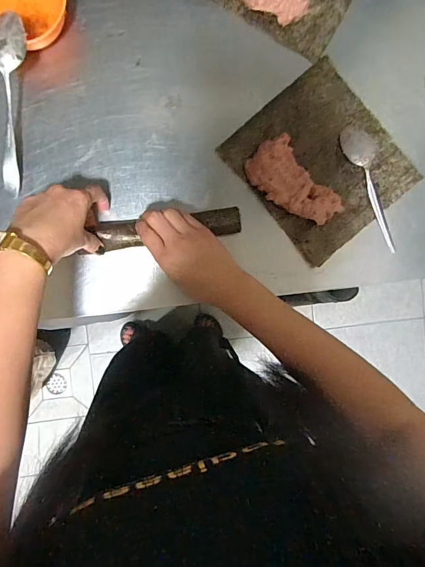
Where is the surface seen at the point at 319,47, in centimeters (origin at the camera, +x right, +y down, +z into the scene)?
(13.7, -30.4, 50.0)

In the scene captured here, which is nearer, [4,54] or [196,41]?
[4,54]

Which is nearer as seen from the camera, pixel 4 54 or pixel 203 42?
pixel 4 54

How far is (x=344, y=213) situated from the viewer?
0.502 meters

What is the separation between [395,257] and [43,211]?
434 mm

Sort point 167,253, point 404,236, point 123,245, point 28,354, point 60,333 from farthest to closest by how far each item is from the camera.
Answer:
point 60,333 → point 404,236 → point 123,245 → point 167,253 → point 28,354

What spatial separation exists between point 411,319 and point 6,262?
1.388 meters

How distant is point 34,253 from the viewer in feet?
1.066

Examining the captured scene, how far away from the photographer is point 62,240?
1.162 ft

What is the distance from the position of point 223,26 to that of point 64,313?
2.591 feet

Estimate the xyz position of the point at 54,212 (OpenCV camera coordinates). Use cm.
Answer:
(-15.4, -6.9, 36.1)

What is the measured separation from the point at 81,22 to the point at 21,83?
0.347 feet

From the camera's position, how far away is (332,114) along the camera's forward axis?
498mm

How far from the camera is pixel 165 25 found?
0.479m

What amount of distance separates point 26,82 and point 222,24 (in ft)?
0.849

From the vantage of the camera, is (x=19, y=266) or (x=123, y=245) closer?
(x=19, y=266)

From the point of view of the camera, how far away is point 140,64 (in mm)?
476

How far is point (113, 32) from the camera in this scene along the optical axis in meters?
0.472

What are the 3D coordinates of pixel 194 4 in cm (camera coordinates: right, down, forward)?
(-2.3, -35.1, 48.3)

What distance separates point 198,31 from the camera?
484mm

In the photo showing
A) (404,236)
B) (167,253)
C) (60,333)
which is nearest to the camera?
(167,253)

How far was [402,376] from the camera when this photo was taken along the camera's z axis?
140.3 centimetres

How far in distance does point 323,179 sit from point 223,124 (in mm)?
148
